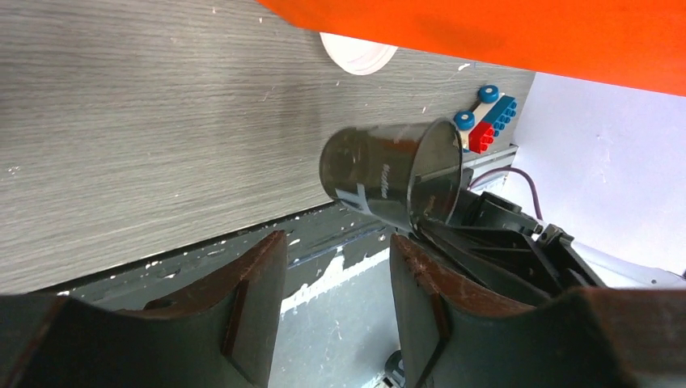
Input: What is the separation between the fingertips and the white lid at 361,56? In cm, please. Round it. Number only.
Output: 23
